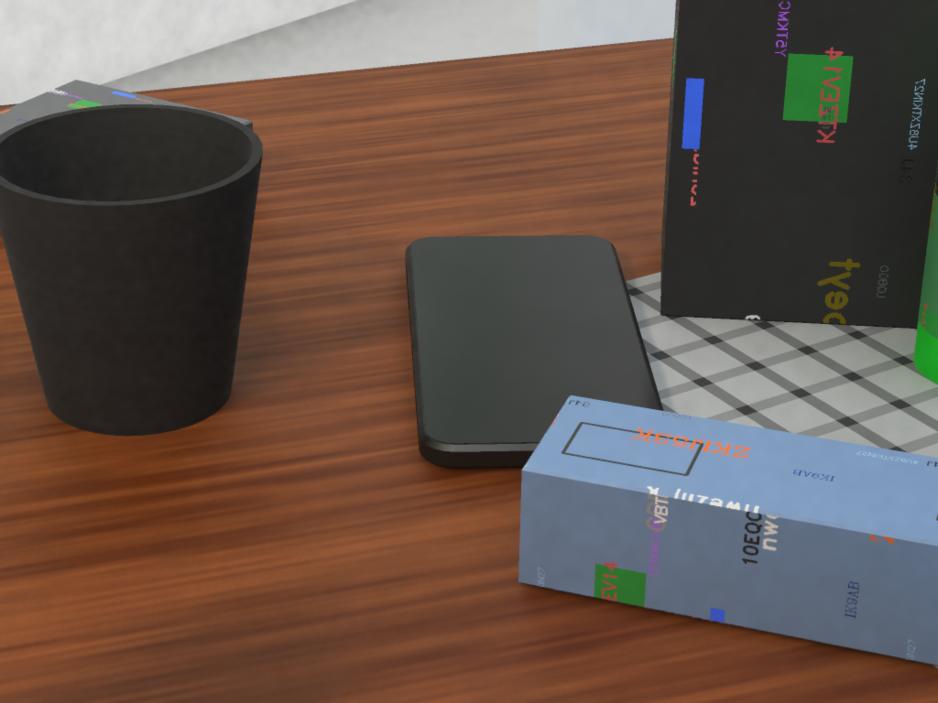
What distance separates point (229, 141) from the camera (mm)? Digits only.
634
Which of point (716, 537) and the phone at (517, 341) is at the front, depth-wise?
point (716, 537)
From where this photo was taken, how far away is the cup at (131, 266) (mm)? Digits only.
586
